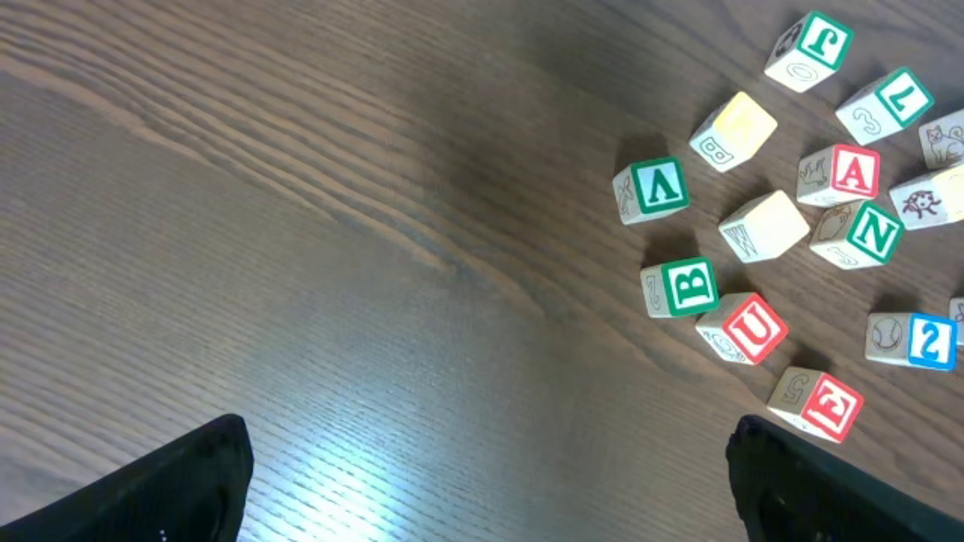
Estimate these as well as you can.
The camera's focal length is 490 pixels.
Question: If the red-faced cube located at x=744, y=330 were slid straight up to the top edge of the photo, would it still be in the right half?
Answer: Yes.

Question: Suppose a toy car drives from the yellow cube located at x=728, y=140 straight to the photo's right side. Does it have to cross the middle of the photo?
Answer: No.

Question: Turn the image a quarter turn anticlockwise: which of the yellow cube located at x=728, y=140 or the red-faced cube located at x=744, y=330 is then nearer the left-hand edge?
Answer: The yellow cube.

